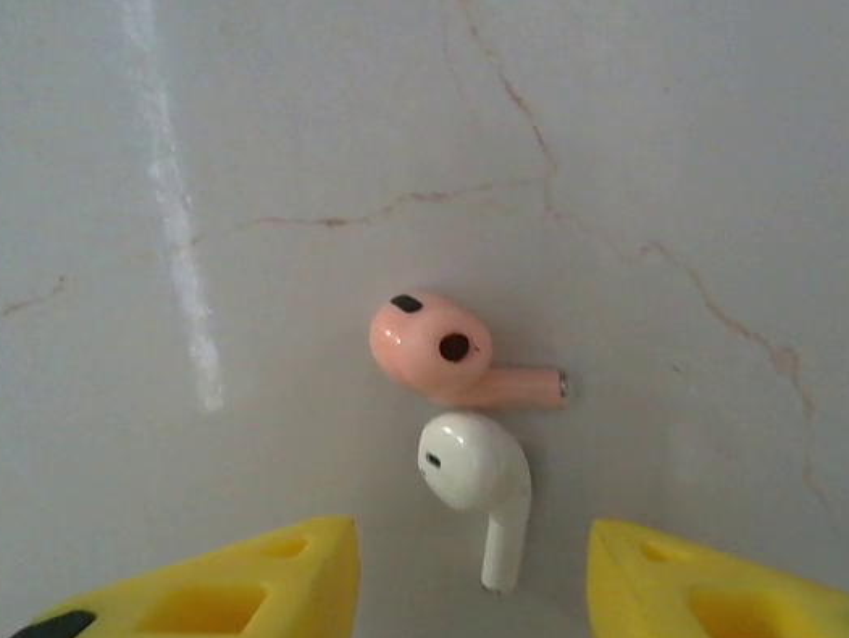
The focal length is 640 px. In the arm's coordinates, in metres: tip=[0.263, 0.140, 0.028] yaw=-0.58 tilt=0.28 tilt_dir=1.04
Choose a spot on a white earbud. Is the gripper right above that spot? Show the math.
White earbud: at (472, 461)
Where the gripper would land: (472, 517)
Offset right in the image ≈ -0.001 m
Offset up in the image ≈ 0.010 m
Image right, in the arm's axes = (cos(yaw), sin(yaw)) = (cos(-0.58), sin(-0.58)) = (0.836, -0.548)
Image up, in the arm's axes = (-sin(yaw), cos(yaw)) = (0.548, 0.836)
Move = offset right × image right + offset up × image up = -0.001 × (0.836, -0.548) + 0.010 × (0.548, 0.836) = (0.005, 0.009) m
Target = tip + move = (0.263, 0.140) + (0.005, 0.009) = (0.268, 0.149) m
Distance to move = √(0.005² + 0.009²) = 0.010 m
Lined up (within 0.02 m)? 0.010 < 0.02, so yes
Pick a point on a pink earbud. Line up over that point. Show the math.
Pink earbud: at (428, 343)
Where the gripper would land: (472, 517)
Offset right in the image ≈ -0.006 m
Offset up in the image ≈ 0.032 m
Image right, in the arm's axes = (cos(yaw), sin(yaw)) = (cos(-0.58), sin(-0.58)) = (0.836, -0.548)
Image up, in the arm's axes = (-sin(yaw), cos(yaw)) = (0.548, 0.836)
Move = offset right × image right + offset up × image up = -0.006 × (0.836, -0.548) + 0.032 × (0.548, 0.836) = (0.013, 0.030) m
Target = tip + move = (0.263, 0.140) + (0.013, 0.030) = (0.276, 0.170) m
Distance to move = √(0.013² + 0.030²) = 0.033 m
Lined up before the move (within 0.02 m)? 0.033 ≥ 0.02, so no
